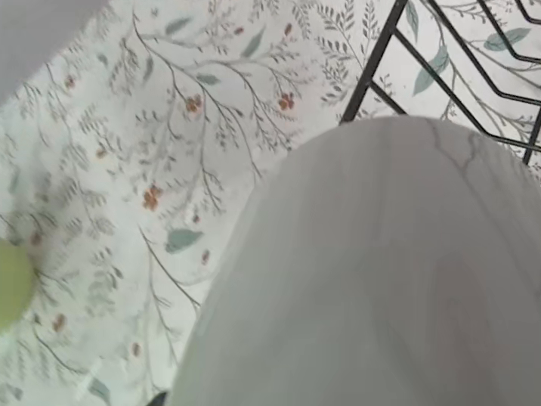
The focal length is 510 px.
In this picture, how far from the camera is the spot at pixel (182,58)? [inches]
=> It's 18.4 in away.
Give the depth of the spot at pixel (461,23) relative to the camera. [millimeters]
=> 320 mm or so.
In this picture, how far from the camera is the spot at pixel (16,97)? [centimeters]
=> I'd estimate 58.3 cm.
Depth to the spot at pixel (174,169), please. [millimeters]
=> The camera is 429 mm from the spot at pixel (174,169).
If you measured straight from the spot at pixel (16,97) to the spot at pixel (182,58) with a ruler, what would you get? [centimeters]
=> About 20.6 cm, straight-line.
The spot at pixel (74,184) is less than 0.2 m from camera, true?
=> No
